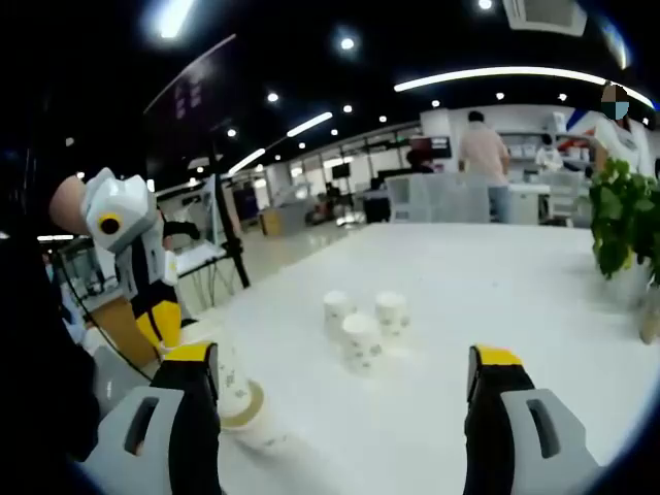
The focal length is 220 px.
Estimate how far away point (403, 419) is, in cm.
20.0
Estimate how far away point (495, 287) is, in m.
0.409
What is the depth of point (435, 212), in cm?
105.4
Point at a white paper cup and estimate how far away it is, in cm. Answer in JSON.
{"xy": [361, 335], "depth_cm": 27.1}
